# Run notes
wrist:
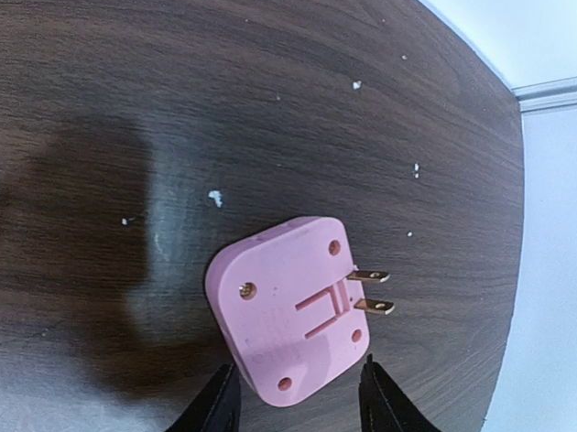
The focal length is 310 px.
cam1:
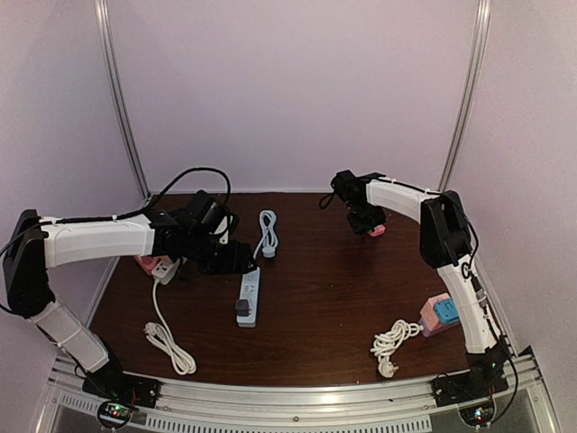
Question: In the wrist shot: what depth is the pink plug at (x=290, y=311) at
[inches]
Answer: 4.0 inches.

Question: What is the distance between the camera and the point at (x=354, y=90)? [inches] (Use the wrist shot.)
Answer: 5.5 inches.

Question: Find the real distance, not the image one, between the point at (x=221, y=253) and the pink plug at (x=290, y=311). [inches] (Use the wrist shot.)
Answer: 1.2 inches.

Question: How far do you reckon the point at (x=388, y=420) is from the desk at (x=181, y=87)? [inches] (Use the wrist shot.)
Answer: 4.7 inches.

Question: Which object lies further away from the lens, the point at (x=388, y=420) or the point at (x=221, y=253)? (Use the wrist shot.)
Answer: The point at (x=221, y=253).

